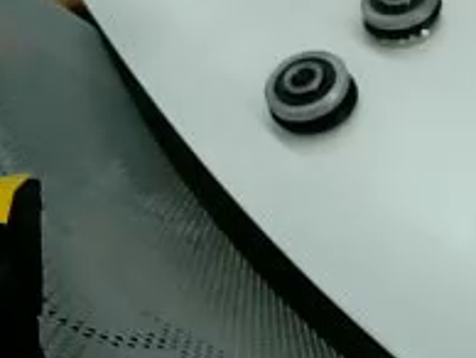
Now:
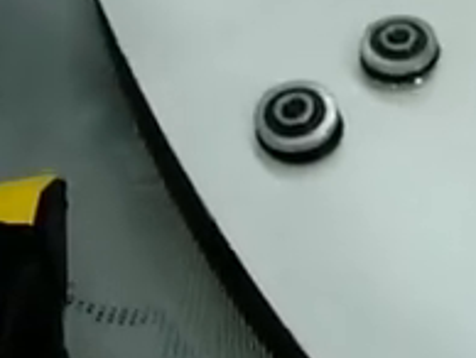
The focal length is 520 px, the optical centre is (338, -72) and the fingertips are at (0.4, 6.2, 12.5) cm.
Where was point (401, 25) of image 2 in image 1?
out of view
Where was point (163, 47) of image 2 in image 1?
[166, 54]
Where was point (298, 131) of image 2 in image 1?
[309, 98]
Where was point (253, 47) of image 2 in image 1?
[253, 35]
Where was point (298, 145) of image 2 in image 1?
[311, 113]
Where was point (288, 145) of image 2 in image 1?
[301, 114]
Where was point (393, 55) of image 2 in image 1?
[395, 10]
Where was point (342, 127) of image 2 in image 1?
[355, 89]
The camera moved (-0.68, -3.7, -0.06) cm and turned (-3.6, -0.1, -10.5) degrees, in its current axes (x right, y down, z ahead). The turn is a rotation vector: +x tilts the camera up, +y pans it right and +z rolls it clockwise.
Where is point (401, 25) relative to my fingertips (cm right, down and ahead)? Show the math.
Match in image 1: out of view, so can't triangulate
Depth ≈ 27.8 cm
Right of the camera = (x − centre x) × depth ÷ focal length = (401 − 338) × 27.8 ÷ 520 = 3.4 cm
Down from the camera = (y − centre y) × depth ÷ focal length = (25 − (-72)) × 27.8 ÷ 520 = 5.2 cm
From the fingertips = (right, down, depth) − fingertips = (3.4, 5.2, 27.8) − (0.4, 6.2, 12.5) = (3.0, -1.0, 15.3) cm
Would the fingertips close on that exact spot? no
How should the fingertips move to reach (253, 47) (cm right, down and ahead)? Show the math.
Match in image 1: (253, 35)
Lens distortion: small
With the camera's turn undone = (253, 35) rotated by (3.6, 0.1, 10.5) degrees = (240, -15)
Parallax in y = -15 − 47 = -62 px
Pixels from centre = -15 − (-72) = 57 px
Depth = (focal length × move down − pixels from centre × move ahead) ÷ parallax = (520 × (-3.7) − 57 × (-0.06)) ÷ (-62) = (-1924 − (-3.42)) ÷ (-62) = -1920.58 ÷ (-62) = 31.0 cm
Right of the camera ≈ -5.2 cm
Down from the camera ≈ 7.3 cm
From the fingertips = (right, down, depth) − fingertips = (-5.2, 7.3, 31.0) − (0.4, 6.2, 12.5) = (-5.6, 1.1, 18.5) cm
Would the fingertips close on that exact spot? no
